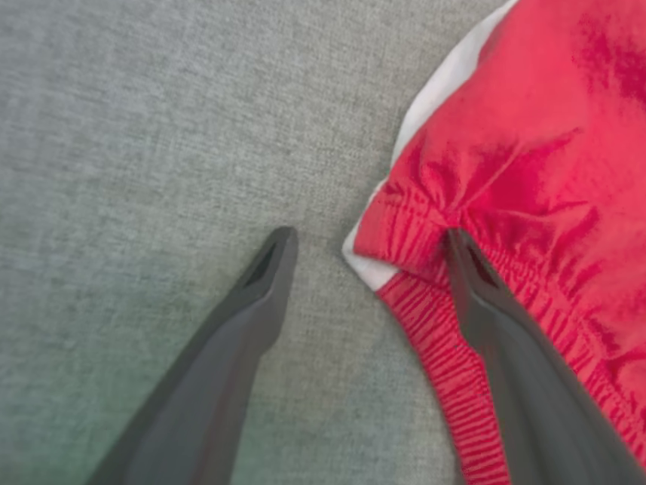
**Question:** Give the depth of the spot at pixel (160,45) relative to the camera. I need it in cm. Digits only.
**Answer:** 8.6

**Question:** How far back is the spot at pixel (446,106) relative to the spot at pixel (42,70), as seen by the camera? I need it in cm. Digits only.
**Answer:** 2.6

**Question:** is the spot at pixel (33,218) closer than 4cm to the camera
Yes or no?
**Answer:** No.

